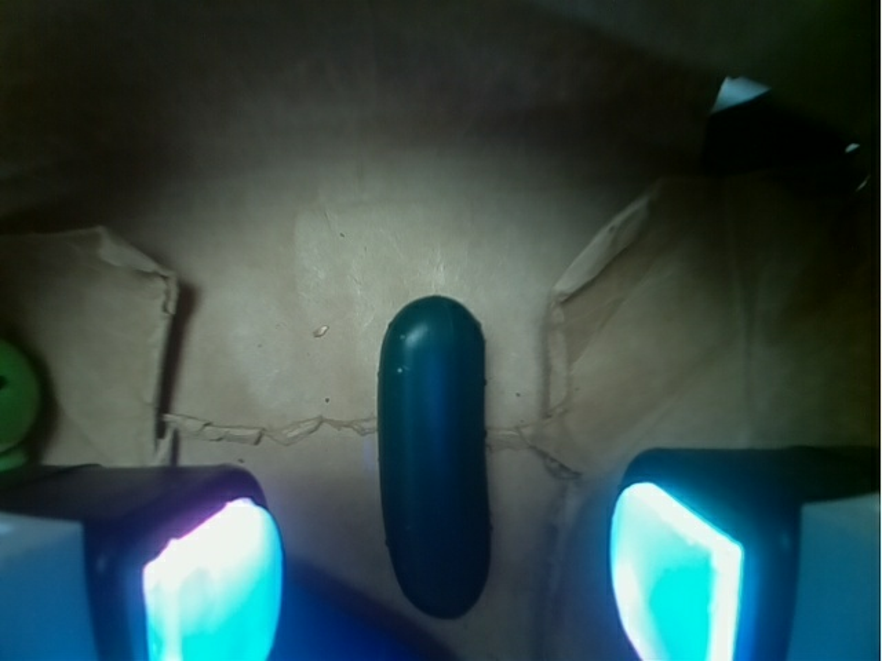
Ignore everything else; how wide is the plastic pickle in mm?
25
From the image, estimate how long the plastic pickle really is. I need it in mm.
73
